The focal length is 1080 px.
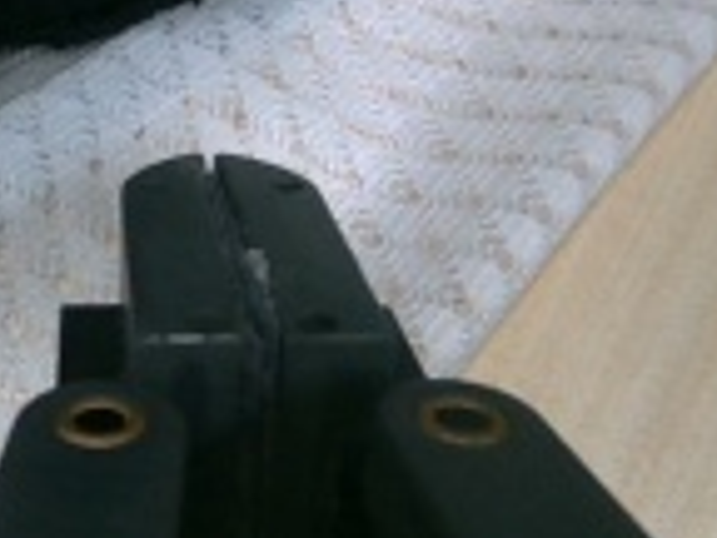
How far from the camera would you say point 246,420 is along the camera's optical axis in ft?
0.245

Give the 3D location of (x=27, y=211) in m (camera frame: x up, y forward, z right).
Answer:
(0.005, 0.099, -0.031)

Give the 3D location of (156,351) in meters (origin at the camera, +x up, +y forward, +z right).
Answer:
(-0.006, 0.072, -0.014)

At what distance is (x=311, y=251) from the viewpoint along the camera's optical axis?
8.3cm

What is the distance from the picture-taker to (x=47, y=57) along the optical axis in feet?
0.346

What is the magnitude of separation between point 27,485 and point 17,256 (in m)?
0.041

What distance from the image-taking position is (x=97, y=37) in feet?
0.349

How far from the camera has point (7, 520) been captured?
0.059 metres

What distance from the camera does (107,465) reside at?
0.064 meters

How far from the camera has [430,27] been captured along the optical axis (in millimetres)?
120

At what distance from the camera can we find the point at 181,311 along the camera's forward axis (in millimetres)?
75

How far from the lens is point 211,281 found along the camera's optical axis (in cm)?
7.9

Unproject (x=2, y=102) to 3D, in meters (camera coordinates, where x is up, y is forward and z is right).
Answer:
(0.016, 0.101, -0.035)
